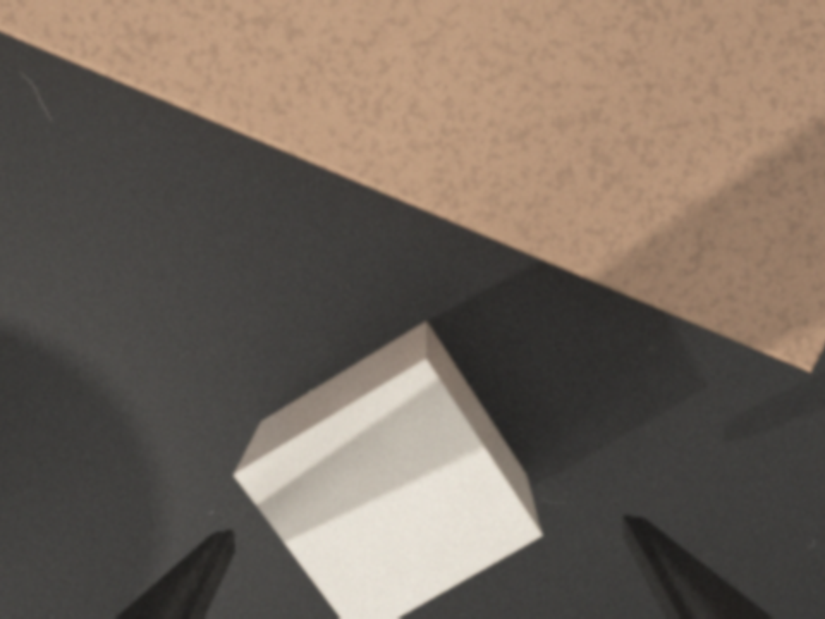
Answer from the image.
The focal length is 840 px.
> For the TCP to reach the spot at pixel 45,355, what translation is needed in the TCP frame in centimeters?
Left by 8.1 cm, up by 3.4 cm, forward by 1.6 cm.
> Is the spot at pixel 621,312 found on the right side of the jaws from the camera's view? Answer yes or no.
Yes.
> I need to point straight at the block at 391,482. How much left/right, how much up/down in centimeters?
Left by 0.7 cm, up by 1.5 cm.
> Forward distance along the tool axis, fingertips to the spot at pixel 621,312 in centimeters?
1.5 cm.
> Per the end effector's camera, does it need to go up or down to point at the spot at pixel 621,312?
Up.
